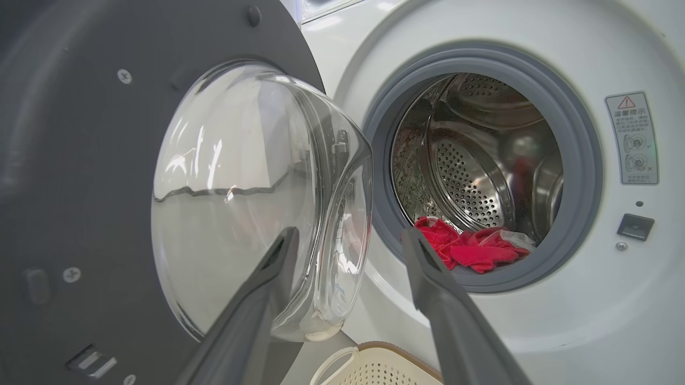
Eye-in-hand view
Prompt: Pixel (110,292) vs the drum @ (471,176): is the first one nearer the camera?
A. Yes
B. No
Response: A

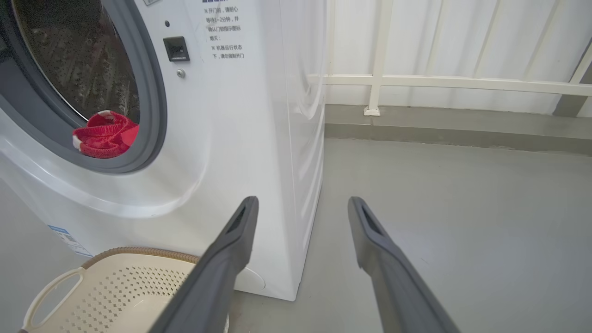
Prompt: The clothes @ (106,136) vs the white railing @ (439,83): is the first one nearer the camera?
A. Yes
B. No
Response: A

